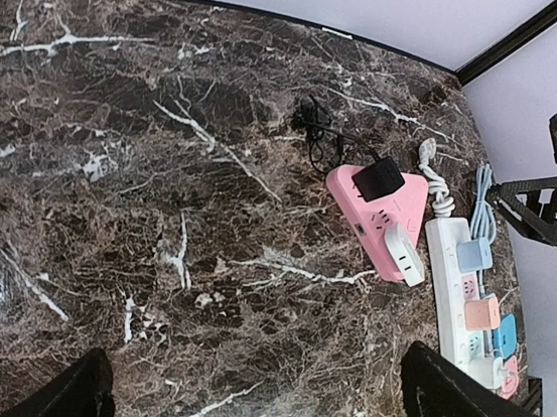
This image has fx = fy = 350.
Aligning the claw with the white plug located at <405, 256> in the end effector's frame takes 151 millimeters right and 105 millimeters down.
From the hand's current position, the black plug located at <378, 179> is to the right.
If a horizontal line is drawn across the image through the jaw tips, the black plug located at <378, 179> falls above it.
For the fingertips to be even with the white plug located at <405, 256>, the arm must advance 200 millimeters.
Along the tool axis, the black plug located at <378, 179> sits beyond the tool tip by 250 millimeters.
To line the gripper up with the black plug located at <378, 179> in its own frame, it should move 127 millimeters right and 44 millimeters down.
